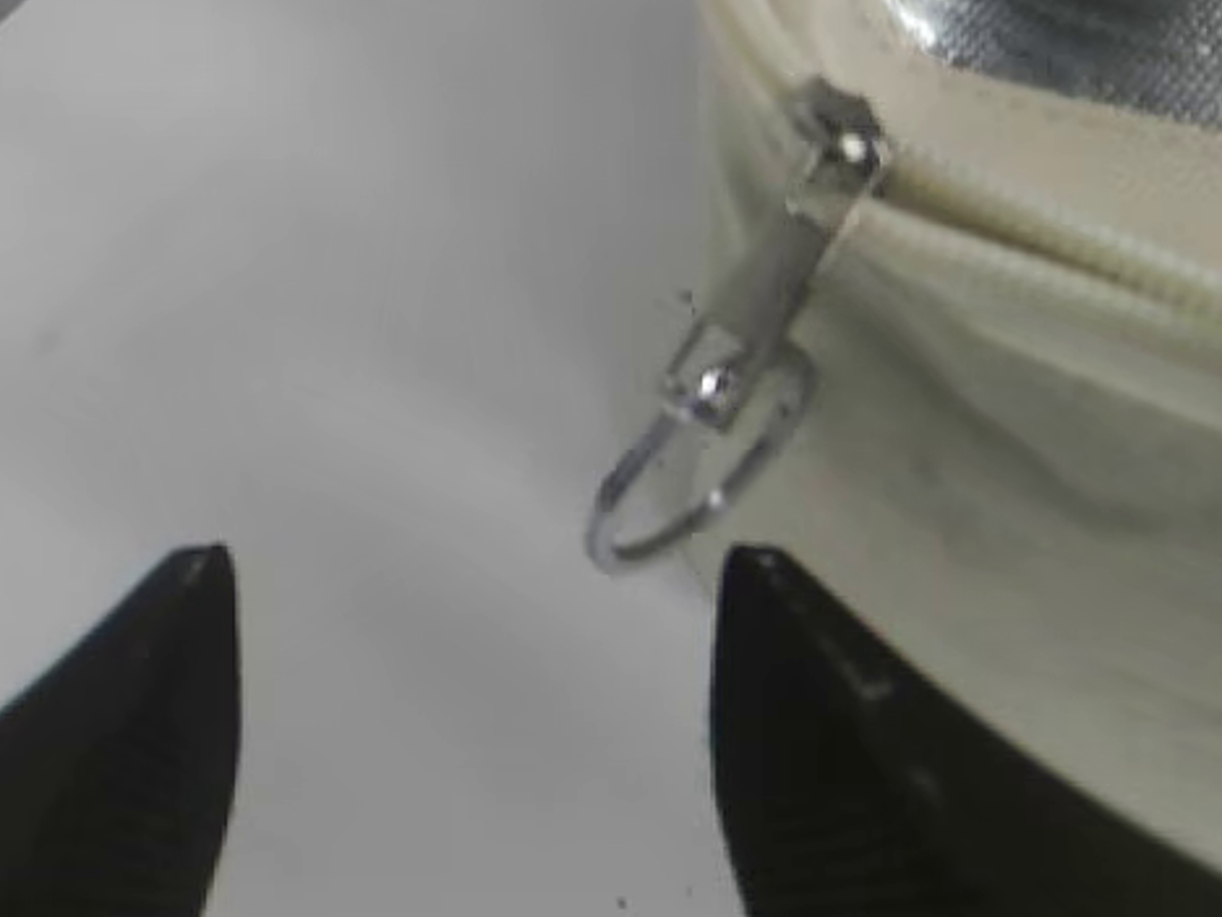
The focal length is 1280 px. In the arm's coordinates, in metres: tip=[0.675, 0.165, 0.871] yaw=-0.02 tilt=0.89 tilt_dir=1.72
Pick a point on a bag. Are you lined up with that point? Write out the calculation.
Bag: pixel (849, 387)
Where the gripper would land if lowered straight down: (607, 833)
Error right in the image ≈ 0.042 m
Error up in the image ≈ 0.039 m
Image right, in the arm's axes = (cos(yaw), sin(yaw)) = (cos(-0.02), sin(-0.02)) = (1.000, -0.020)
Image up, in the arm's axes = (-sin(yaw), cos(yaw)) = (0.020, 1.000)
Move = error right × image right + error up × image up = 0.042 × (1.000, -0.020) + 0.039 × (0.020, 1.000) = (0.043, 0.038) m
New position = tip + move = (0.675, 0.165) + (0.043, 0.038) = (0.718, 0.203) m
Distance to move = √(0.043² + 0.038²) = 0.057 m
Lined up (within 0.02 m)? 0.057 ≥ 0.02, so no
